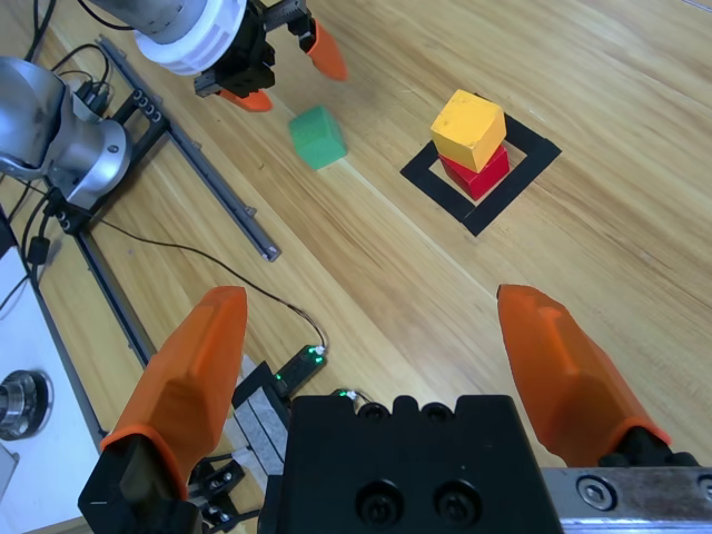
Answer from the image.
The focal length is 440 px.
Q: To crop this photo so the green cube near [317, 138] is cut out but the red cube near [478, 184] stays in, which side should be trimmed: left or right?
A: left
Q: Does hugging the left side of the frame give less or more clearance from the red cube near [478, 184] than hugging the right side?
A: more
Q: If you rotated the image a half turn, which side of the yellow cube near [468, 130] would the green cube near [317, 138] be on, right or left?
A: right
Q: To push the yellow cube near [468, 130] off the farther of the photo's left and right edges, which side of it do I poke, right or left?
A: right
